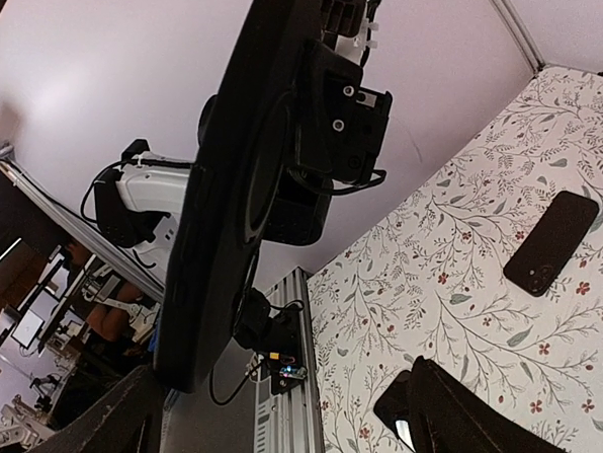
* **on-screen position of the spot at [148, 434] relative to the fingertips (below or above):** Below
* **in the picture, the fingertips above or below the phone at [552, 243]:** Below
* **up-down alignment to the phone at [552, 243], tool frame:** Down 91 millimeters
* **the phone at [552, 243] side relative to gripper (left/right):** Right
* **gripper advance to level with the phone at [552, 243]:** 214 millimeters
